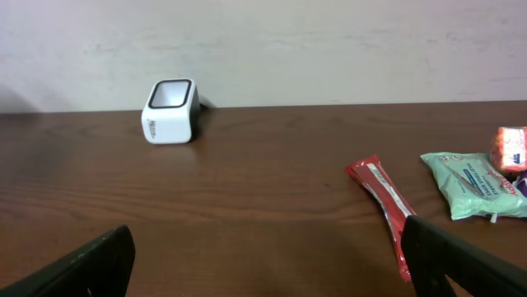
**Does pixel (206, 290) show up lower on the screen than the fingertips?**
Yes.

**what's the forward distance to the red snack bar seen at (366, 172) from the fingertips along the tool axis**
About 25.1 cm.

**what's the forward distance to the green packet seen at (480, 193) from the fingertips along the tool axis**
About 19.1 cm.

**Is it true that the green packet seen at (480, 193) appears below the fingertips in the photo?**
No.

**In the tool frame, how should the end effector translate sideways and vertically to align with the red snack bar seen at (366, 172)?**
Right: 14.5 cm / down: 11.3 cm.

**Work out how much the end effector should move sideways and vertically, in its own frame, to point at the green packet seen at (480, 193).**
Right: 25.7 cm / down: 10.7 cm.

